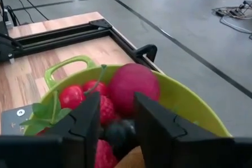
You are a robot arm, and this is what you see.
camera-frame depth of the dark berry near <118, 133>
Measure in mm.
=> 132 millimeters
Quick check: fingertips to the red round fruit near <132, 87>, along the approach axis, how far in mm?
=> 41 millimeters
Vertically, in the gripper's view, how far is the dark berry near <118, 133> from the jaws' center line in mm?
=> Down by 35 millimeters
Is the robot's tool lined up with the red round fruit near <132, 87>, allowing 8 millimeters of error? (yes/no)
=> No
